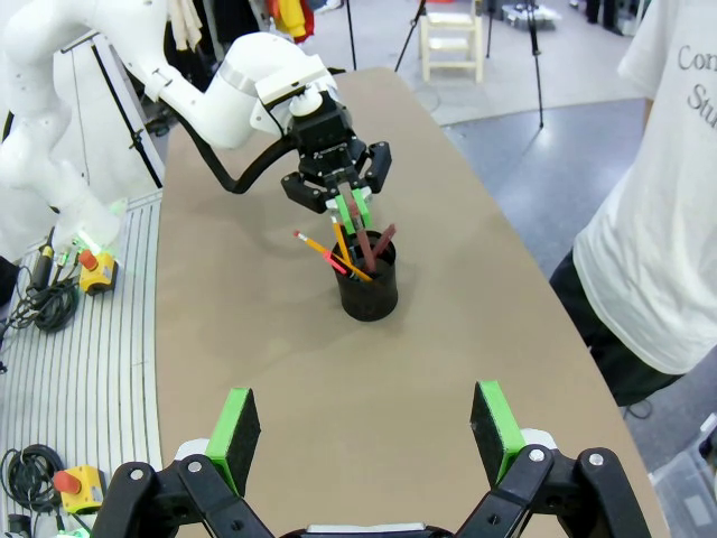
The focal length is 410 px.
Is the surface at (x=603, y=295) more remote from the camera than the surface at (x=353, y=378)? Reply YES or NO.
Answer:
YES
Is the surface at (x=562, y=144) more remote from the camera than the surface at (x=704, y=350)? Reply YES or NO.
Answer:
YES
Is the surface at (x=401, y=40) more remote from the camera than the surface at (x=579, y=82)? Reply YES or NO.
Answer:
YES
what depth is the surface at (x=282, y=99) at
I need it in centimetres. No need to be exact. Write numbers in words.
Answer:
forty-three centimetres
